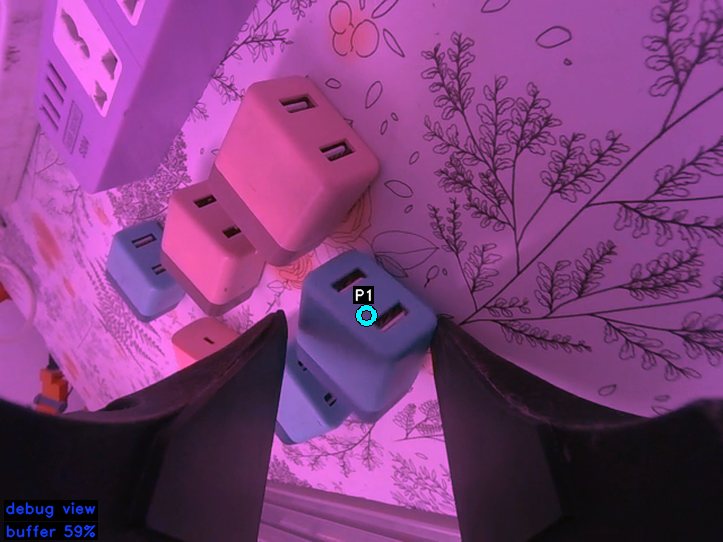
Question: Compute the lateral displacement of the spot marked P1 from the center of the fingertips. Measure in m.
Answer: 0.003 meters to the right

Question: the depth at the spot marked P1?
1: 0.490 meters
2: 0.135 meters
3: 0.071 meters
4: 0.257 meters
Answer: 2

